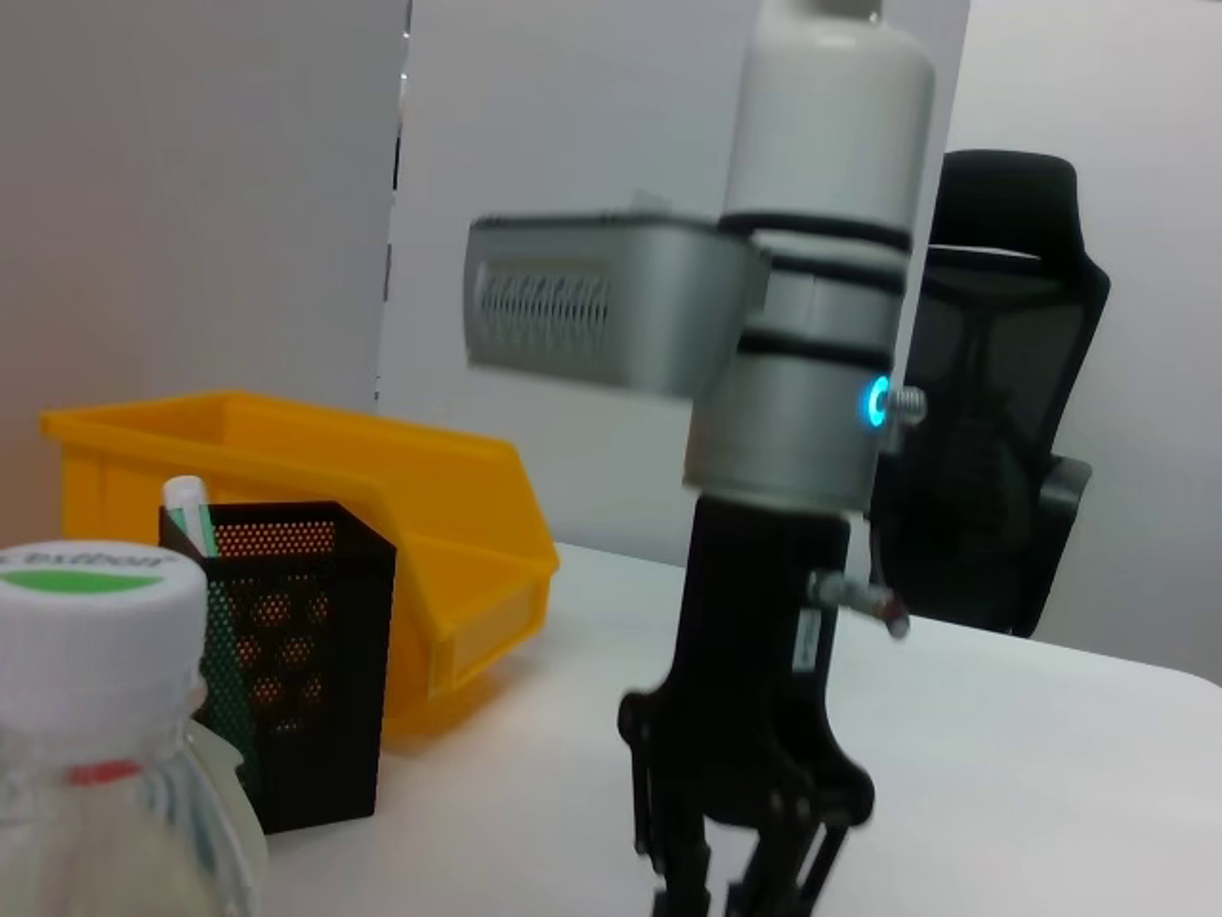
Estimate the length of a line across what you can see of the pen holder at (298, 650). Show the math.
Real size ≈ 12.9 cm
Edges: (276, 504), (280, 832)
Apparent size = √((280 − 276)² + (832 − 504)²) = 328 px
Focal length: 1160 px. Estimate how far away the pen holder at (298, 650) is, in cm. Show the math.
Depth = focal length × real size ÷ apparent size = 1160 × 12.9 ÷ 328 = 45.6 cm
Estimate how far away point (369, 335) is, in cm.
89.4
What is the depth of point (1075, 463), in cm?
196.1
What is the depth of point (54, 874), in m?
0.153
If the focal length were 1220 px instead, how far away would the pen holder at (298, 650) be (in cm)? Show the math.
Depth = focal length × real size ÷ apparent size = 1220 × 12.9 ÷ 328 = 48.0 cm
